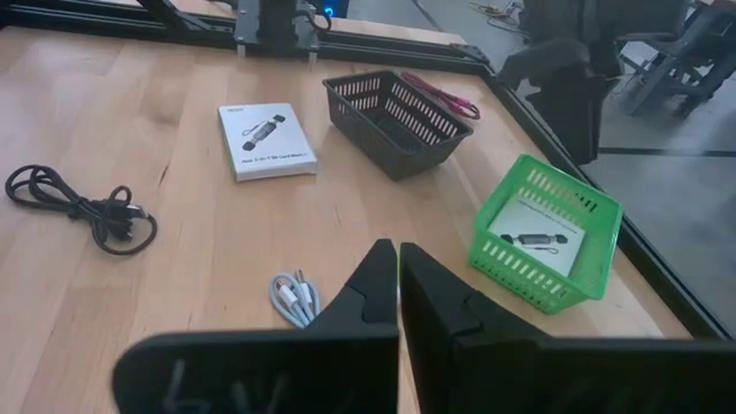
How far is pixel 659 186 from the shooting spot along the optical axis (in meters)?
2.305

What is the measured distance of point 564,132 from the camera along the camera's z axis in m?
0.343

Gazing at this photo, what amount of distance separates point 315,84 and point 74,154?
0.307m

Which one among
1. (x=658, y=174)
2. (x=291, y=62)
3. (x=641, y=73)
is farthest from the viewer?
(x=641, y=73)

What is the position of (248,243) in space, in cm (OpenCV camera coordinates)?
(-10.2, 3.2, 32.5)

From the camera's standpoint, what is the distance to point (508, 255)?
1.067 feet

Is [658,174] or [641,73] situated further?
[641,73]

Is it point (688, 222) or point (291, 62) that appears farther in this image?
point (688, 222)

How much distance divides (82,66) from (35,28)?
11.5 cm

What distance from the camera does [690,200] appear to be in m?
2.270

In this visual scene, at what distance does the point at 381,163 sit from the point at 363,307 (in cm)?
36.7

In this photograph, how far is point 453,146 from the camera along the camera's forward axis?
430mm

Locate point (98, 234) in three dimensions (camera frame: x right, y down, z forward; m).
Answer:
(-0.210, 0.022, 0.291)

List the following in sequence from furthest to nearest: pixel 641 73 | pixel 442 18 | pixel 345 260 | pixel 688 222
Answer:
pixel 442 18
pixel 641 73
pixel 688 222
pixel 345 260

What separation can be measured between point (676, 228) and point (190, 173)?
98.62 inches

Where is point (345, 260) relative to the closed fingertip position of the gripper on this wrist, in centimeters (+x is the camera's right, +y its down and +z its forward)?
(-2.9, 3.0, 22.6)

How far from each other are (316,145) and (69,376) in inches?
11.99

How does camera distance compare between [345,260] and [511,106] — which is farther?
[511,106]

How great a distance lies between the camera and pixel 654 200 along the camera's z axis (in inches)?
85.94

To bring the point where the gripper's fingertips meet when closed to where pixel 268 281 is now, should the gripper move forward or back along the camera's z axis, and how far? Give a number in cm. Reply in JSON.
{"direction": "forward", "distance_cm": 19.5}

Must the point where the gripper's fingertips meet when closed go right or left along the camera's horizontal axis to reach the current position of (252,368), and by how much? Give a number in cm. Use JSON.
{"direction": "left", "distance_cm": 2.1}

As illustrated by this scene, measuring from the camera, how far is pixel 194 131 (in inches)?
16.30

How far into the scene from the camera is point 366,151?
443 millimetres

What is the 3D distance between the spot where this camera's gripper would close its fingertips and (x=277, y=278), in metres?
0.216

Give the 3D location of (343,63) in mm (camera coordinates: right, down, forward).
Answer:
(-38, -234, 611)

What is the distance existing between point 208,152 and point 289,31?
0.267 metres

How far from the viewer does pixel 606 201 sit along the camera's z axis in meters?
0.390
